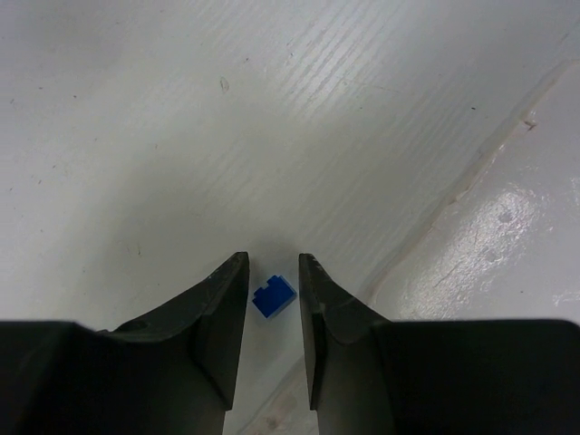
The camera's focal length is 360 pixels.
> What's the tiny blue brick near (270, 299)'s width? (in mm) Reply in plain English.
12 millimeters wide.
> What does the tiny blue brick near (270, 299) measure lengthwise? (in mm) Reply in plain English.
Somewhere around 16 millimeters.
